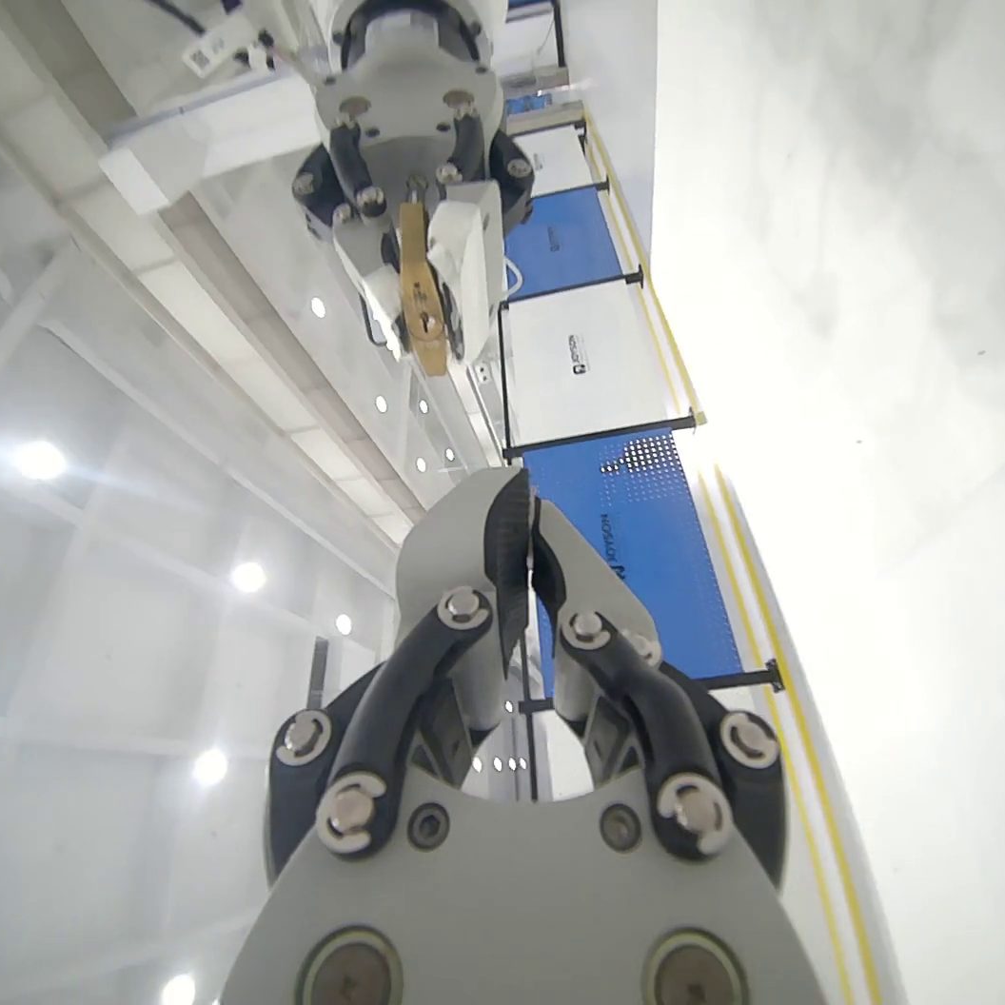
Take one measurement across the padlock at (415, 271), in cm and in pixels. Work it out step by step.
True span ≈ 5.3 cm
Edge pixels: (404, 203), (433, 376)
Apparent span = √((433 − 404)² + (376 − 203)²) = 175 px
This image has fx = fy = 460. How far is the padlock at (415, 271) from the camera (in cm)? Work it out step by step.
Distance = focal length × true span ÷ apparent span = 460 × 5.3 ÷ 175 = 13.9 cm
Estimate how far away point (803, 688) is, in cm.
173.1
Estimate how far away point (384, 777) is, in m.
0.06
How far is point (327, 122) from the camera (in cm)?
15.7
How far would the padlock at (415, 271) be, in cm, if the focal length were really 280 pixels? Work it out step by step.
Distance = focal length × true span ÷ apparent span = 280 × 5.3 ÷ 175 = 8.5 cm
